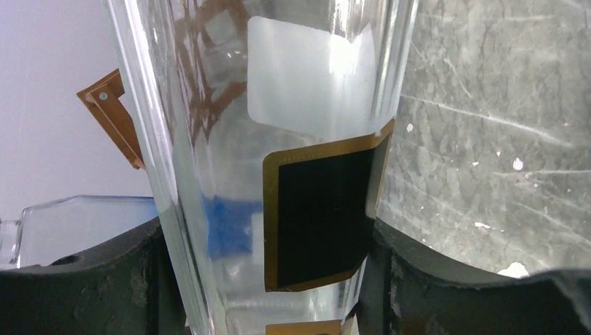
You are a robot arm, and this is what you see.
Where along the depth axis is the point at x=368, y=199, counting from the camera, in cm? 8.7
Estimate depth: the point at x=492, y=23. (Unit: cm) 25.3
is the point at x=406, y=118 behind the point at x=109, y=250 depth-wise yes
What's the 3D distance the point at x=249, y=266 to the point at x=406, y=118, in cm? 26.0
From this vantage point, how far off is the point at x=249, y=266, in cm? 8.6
